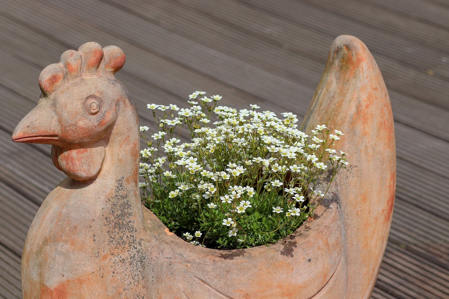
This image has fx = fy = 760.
The distance of the flower cluster at (235, 172) from the surface at (289, 239) is about 3.4 inches.
A straight line from the surface at (285, 236) to the surface at (327, 213) would be 2.4 inches long.
Looking through the camera, the flower cluster is about 29.3 inches away.
The z-distance from the camera to the surface at (289, 239) is 29.4 inches.
The camera is separated from the surface at (365, 240) by 32.9 inches.
